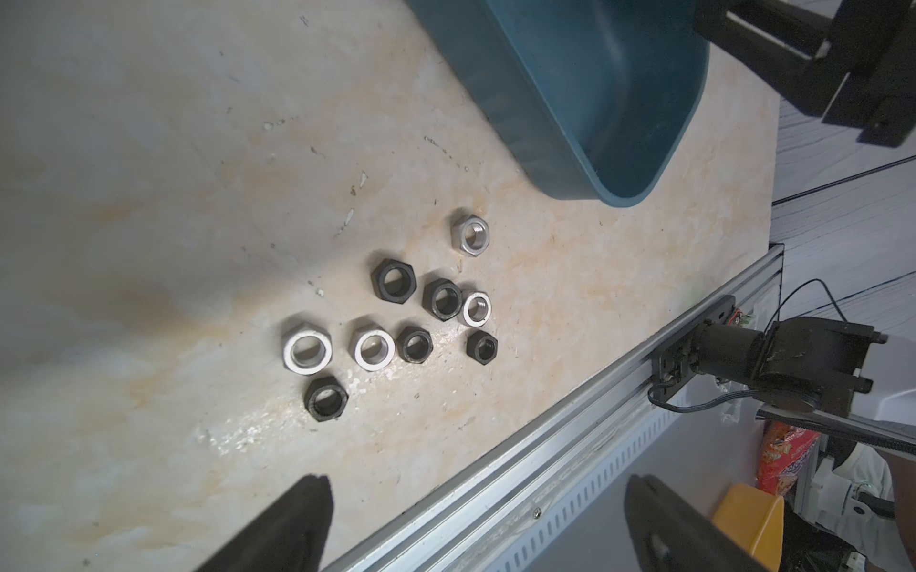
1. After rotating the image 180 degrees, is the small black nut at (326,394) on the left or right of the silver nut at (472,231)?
Right
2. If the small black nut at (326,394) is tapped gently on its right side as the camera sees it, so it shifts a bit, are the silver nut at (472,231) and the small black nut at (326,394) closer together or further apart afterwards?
Further apart
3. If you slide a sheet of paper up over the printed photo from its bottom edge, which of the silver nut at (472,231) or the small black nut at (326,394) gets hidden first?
The small black nut
